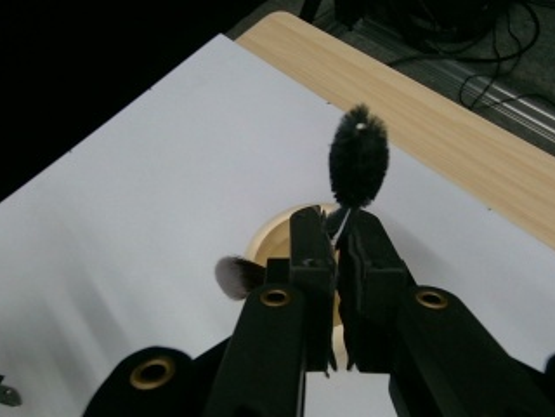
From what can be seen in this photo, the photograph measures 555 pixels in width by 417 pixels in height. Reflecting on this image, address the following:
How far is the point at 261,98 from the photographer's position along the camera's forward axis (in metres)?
0.451

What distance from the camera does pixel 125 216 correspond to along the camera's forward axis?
413mm

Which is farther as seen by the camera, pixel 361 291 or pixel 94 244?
pixel 94 244

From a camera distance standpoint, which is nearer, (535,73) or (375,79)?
(375,79)

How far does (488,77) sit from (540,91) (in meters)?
0.160

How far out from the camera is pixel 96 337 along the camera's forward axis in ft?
1.167

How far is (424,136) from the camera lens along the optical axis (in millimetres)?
407

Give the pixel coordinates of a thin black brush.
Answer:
(359, 164)

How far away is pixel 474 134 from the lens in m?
0.396

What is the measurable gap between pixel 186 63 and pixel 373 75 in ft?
0.814

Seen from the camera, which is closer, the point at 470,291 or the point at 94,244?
the point at 470,291

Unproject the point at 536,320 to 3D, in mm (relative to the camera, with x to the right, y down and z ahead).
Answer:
(200, 86, 281)

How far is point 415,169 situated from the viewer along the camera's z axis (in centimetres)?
36.4

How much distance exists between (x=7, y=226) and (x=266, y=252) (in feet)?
1.153

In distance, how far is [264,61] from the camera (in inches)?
18.91

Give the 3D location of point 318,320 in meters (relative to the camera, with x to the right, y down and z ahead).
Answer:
(0.009, 0.023, 0.079)

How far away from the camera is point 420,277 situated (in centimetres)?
31.5

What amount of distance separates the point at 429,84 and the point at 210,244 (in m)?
1.143
